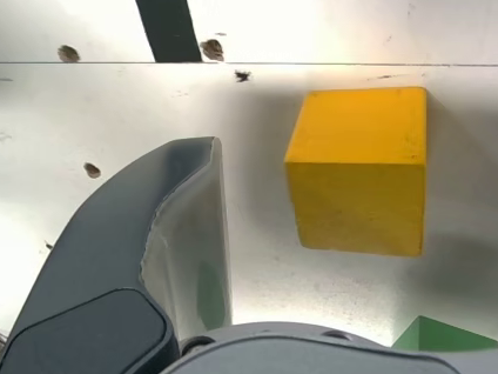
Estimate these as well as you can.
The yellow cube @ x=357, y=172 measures 4cm across.
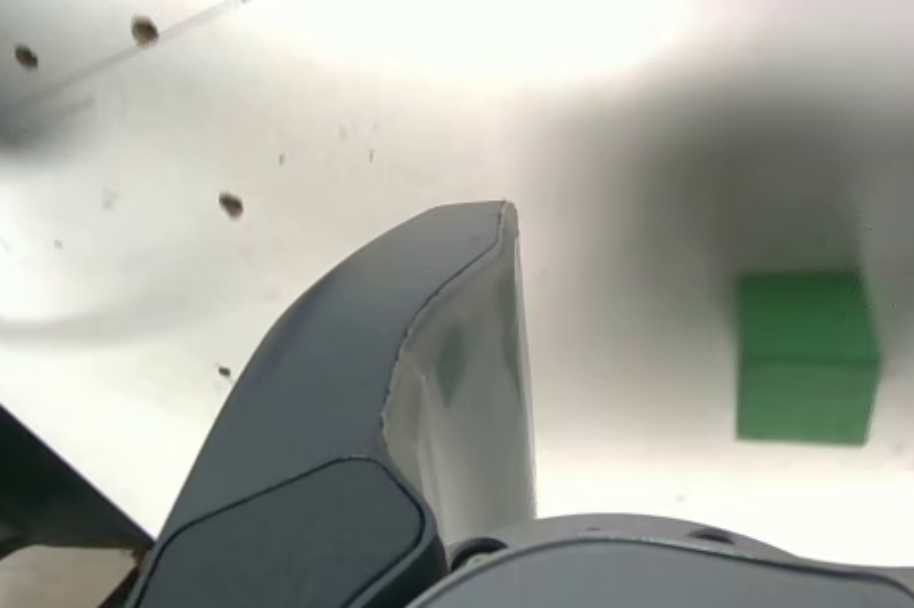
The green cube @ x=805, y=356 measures 4cm across.
